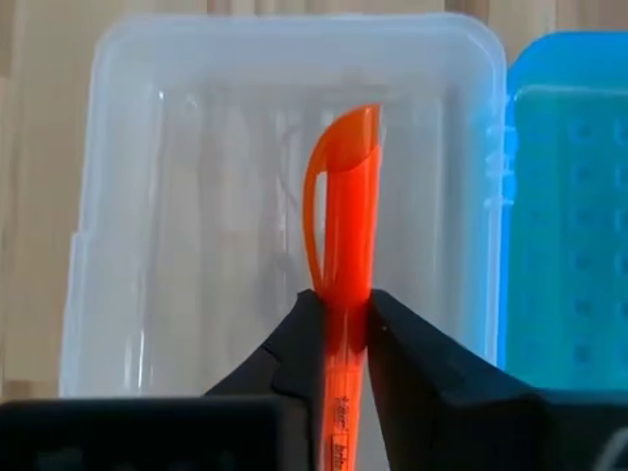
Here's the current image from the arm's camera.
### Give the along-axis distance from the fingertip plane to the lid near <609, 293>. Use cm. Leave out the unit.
4.8

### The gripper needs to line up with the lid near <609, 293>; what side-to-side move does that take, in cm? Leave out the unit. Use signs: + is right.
10.4

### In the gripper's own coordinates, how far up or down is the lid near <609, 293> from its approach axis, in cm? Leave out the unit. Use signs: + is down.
2.2

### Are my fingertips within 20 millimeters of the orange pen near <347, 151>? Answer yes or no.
No

